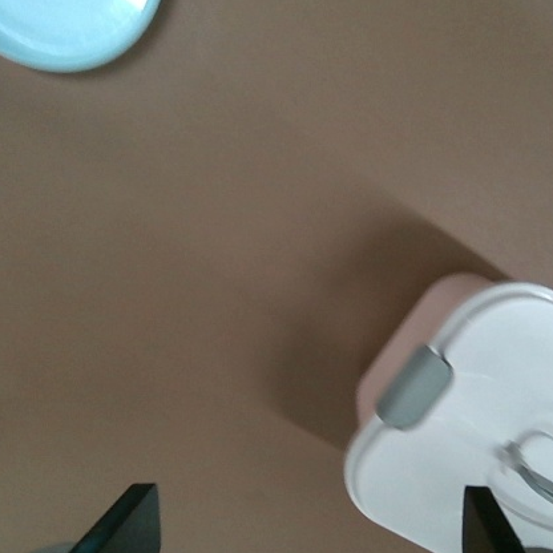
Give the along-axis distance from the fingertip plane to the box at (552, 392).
23.8 cm
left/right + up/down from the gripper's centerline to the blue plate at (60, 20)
21.8 cm left, 28.1 cm up
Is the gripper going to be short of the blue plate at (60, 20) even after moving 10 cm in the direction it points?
Yes
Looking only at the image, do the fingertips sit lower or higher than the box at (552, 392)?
Lower
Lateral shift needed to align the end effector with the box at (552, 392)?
17.4 cm right
